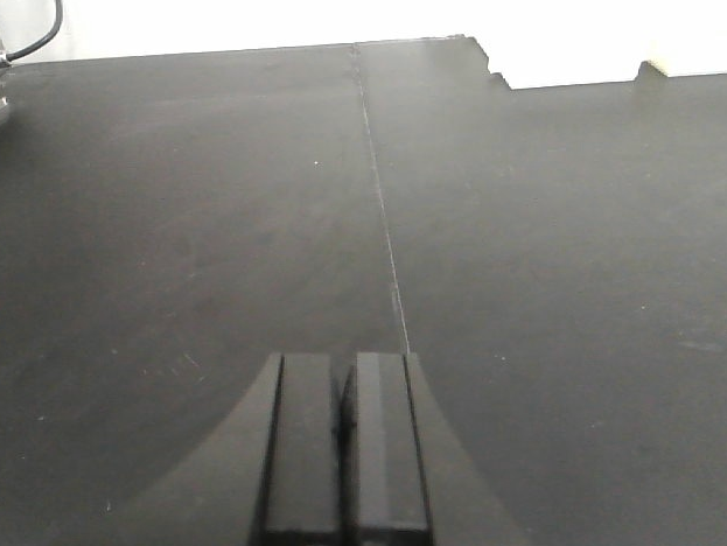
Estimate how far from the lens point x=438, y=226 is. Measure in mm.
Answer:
It's 404mm away.
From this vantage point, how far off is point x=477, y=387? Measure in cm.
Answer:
29.2cm.
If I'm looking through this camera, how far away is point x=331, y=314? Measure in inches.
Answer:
I'd say 13.3in.
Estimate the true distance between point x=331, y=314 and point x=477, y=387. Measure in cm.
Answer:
9.5cm or so.
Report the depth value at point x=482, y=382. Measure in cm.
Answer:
That's 29.4cm.
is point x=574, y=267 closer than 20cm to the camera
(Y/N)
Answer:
N
